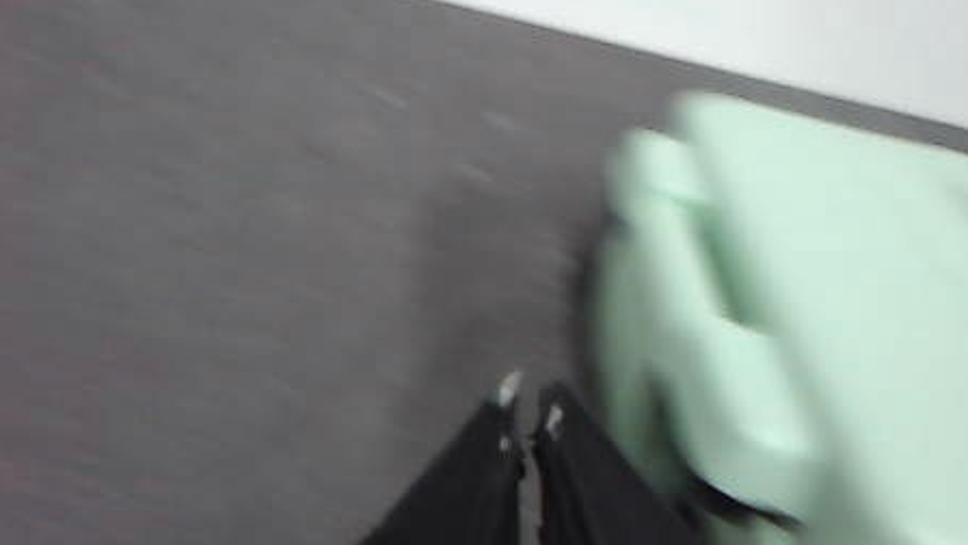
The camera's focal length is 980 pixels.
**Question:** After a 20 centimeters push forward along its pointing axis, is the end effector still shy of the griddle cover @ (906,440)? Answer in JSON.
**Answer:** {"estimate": false}

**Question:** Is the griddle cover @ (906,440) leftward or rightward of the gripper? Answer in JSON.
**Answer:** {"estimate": "right"}

